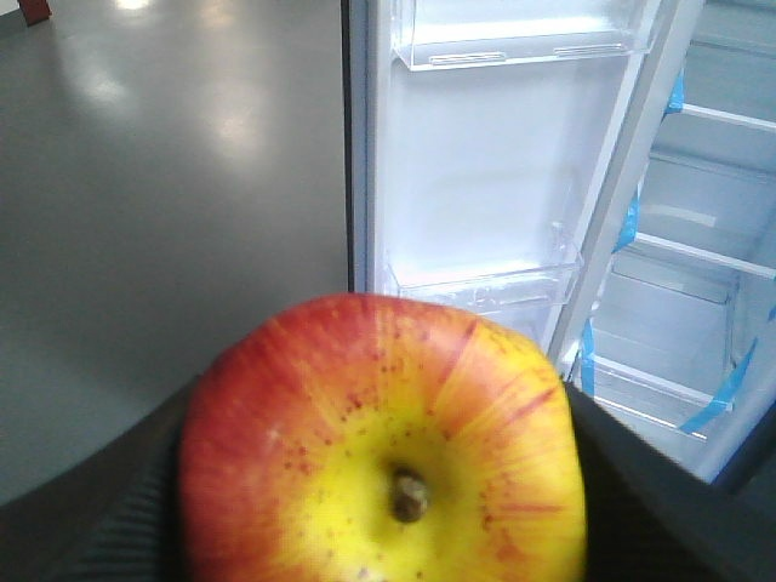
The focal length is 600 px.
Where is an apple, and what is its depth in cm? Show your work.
Position in the image: (378, 437)
Edges: (182, 437), (572, 437)
Size in pixels = 572 - 182 = 390 px
True size ≈ 5.8 cm
Distance from the camera = focal length · true size / size in pixels = 600 · 5.8 / 390 = 8.9 cm
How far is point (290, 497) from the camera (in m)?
0.084
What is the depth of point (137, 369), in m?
1.638
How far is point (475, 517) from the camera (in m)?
0.086
